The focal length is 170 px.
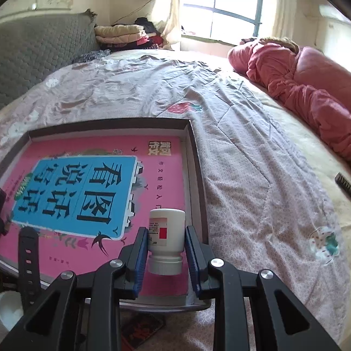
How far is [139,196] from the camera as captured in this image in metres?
0.17

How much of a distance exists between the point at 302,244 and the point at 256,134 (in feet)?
0.69

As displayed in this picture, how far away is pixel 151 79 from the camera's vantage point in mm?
457

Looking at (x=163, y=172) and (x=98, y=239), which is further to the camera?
(x=163, y=172)

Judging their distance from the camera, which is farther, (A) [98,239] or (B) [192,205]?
(B) [192,205]

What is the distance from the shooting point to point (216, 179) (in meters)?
0.20

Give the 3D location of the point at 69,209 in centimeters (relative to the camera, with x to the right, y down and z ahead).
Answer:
(-11.4, 3.5, 15.0)

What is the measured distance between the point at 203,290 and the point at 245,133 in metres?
0.29

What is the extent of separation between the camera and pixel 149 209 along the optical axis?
0.528 ft

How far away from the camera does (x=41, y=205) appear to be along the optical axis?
0.15 metres

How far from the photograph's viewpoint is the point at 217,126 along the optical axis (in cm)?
29.7

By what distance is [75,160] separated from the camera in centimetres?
20.2

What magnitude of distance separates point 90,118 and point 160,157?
0.20m

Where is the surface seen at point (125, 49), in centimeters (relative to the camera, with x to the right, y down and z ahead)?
(-48.9, -133.3, 130.3)

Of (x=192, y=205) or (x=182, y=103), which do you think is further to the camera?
(x=182, y=103)

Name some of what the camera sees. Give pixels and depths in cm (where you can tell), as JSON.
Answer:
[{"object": "pink patterned quilt", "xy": [249, 134], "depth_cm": 29.1}, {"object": "black watch strap", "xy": [28, 260]}, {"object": "white round lid", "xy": [6, 307]}, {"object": "dark red packet", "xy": [139, 328], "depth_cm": 8.7}, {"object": "small dark bar", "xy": [347, 186]}, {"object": "small white pill bottle", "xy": [166, 232], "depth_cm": 10.2}]

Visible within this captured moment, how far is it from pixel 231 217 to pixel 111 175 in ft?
0.47

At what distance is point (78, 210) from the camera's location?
0.15 metres
